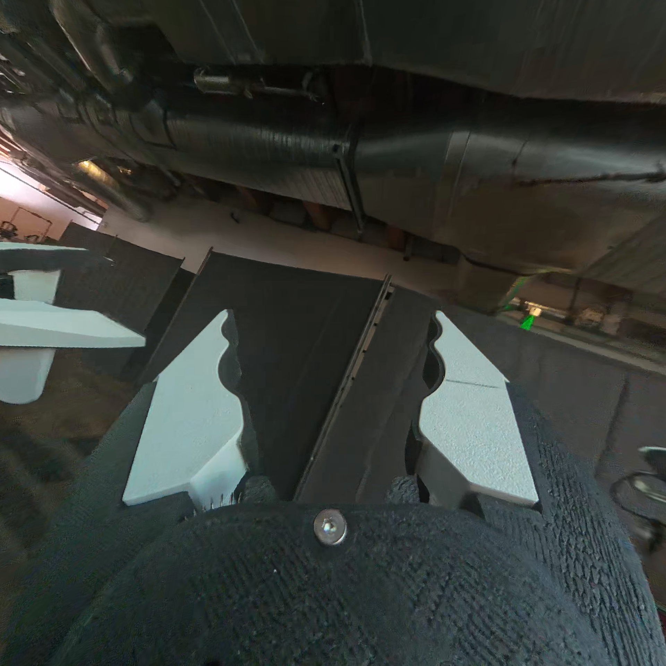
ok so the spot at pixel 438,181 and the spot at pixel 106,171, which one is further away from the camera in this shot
The spot at pixel 106,171 is farther.
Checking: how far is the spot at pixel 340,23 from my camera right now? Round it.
The spot at pixel 340,23 sits about 4 feet away.
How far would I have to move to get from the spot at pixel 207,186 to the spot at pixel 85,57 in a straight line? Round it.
That's roughly 10 feet.
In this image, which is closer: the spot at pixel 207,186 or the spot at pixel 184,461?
The spot at pixel 184,461, I think.
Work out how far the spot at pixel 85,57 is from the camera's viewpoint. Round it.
The depth is 7 feet.
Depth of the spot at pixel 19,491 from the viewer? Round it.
I'd say 5 feet.
